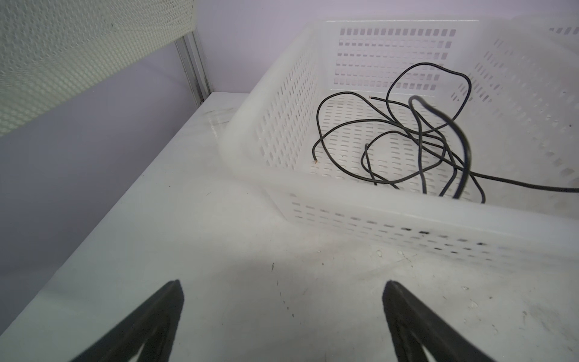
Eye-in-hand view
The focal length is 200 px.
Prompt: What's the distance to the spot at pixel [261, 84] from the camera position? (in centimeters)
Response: 18.5 cm.

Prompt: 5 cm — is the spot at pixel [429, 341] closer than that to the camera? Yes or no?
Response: No

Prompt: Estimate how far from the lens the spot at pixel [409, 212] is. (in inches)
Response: The camera is 3.6 in from the spot at pixel [409, 212].

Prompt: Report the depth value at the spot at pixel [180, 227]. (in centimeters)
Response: About 21.8 cm.

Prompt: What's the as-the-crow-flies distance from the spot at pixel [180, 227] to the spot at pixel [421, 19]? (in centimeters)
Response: Close to 42.0 cm.

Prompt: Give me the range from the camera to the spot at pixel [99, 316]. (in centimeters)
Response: Approximately 16.7 cm.

